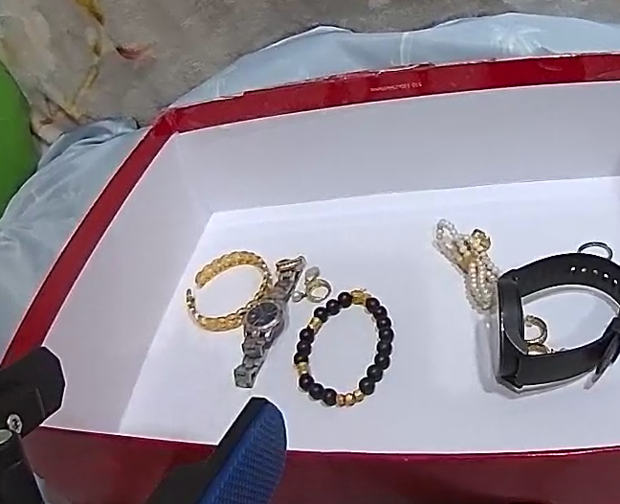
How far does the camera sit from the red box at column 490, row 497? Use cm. 16.6 cm.
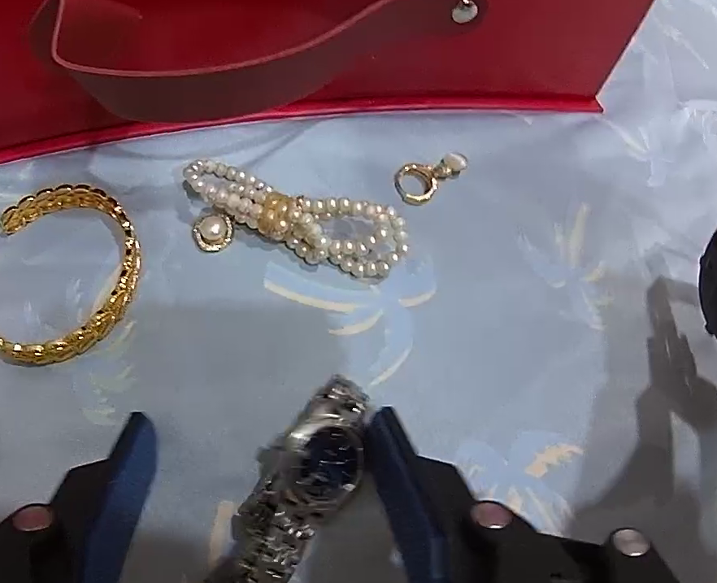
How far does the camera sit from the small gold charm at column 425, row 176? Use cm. 17.2 cm.
